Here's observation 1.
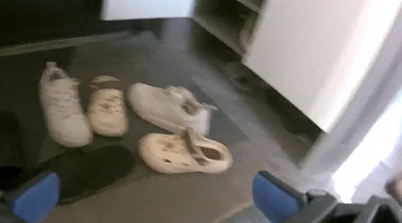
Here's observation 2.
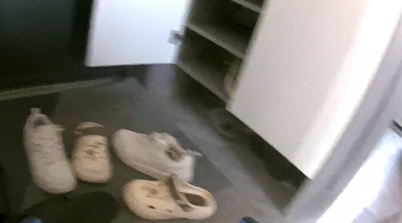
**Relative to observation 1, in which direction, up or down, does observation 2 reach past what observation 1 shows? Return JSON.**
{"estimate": "up"}

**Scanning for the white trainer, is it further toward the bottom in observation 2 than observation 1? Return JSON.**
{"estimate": "yes"}

